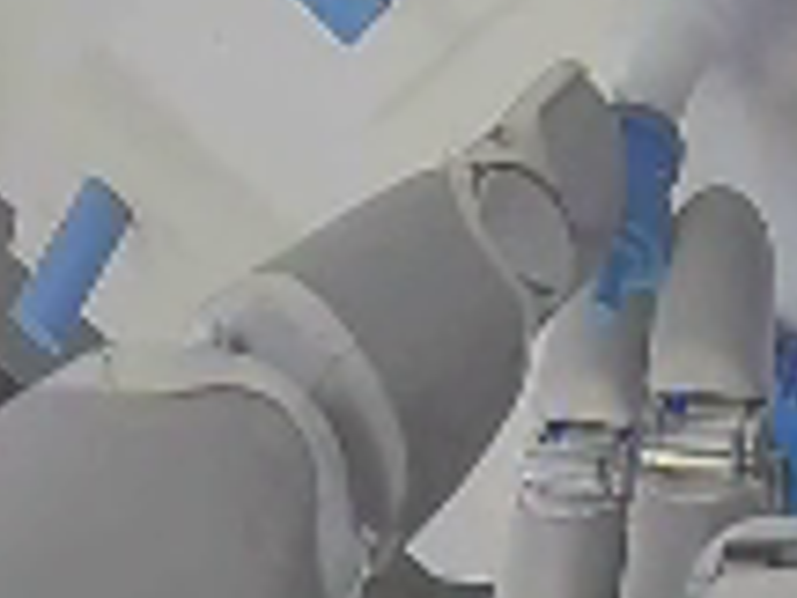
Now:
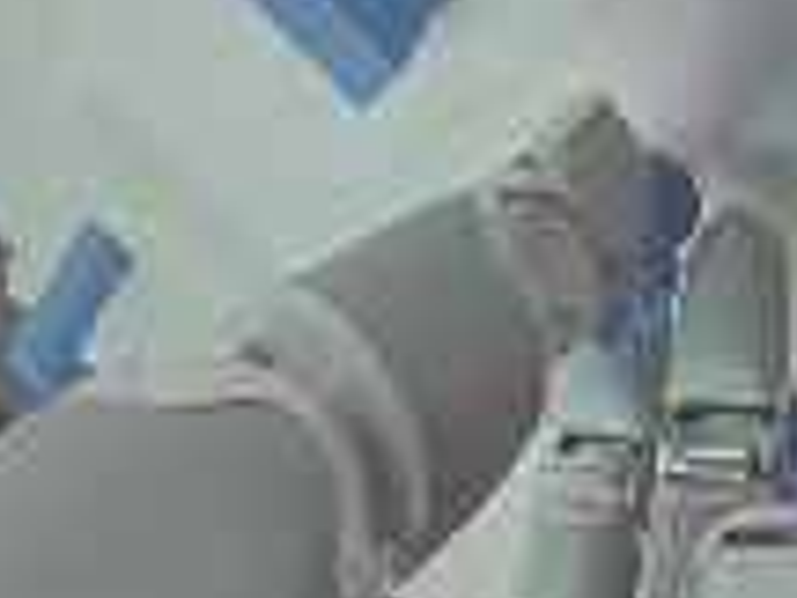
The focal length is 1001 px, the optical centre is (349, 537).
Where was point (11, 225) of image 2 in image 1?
[13, 186]
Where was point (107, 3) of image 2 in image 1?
out of view
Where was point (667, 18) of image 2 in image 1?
out of view
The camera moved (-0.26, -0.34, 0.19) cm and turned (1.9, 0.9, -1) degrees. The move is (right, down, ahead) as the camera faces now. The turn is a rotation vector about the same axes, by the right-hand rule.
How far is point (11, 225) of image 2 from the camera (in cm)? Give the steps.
In image 1: (13, 186)
Lens distortion: too large to triangulate
Depth by eye ≈ 34.7 cm
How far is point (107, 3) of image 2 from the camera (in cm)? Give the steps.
In image 1: out of view, so can't triangulate
Depth by eye ≈ 19.4 cm
